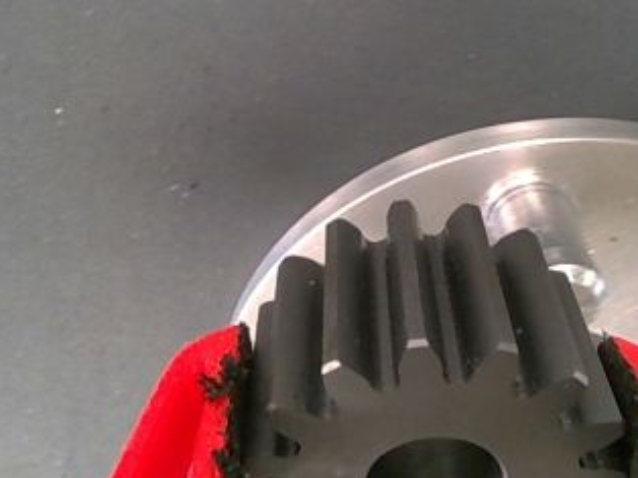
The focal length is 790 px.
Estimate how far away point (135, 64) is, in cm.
13.2
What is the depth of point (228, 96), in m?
0.135
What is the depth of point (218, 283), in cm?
15.6
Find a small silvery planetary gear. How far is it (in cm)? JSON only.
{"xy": [433, 422], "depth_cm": 8.0}
